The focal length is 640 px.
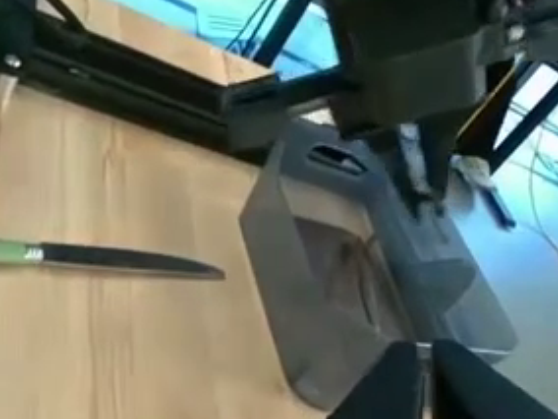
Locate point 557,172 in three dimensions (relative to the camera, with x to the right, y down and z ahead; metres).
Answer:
(1.825, -0.249, 4.002)

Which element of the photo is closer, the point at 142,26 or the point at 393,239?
the point at 393,239

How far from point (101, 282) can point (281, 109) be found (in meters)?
0.15

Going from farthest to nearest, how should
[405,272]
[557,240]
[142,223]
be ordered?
[557,240]
[405,272]
[142,223]

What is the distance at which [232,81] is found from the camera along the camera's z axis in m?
0.63

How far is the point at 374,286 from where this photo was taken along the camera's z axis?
506 mm

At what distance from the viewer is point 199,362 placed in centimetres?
36.5

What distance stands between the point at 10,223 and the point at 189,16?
253.0 cm

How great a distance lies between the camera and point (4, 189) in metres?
0.39

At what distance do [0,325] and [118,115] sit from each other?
0.710 feet

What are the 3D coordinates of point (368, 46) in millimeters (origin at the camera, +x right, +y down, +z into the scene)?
(37, -66, 261)

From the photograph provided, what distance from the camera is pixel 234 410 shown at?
35.4 cm

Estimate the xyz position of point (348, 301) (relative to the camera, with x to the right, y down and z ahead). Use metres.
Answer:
(0.054, 0.070, 0.478)

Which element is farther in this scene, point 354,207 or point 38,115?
point 354,207

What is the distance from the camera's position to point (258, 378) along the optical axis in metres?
0.38

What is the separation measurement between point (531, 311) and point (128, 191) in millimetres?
2413

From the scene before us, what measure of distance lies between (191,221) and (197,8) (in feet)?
8.40

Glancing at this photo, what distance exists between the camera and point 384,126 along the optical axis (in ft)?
0.98

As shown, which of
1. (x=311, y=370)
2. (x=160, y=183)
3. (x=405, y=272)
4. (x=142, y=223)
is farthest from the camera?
(x=405, y=272)

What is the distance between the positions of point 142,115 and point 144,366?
0.22 m

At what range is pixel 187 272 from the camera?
0.41 meters

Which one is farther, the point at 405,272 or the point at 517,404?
the point at 405,272

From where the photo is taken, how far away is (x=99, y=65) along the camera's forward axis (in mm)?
506
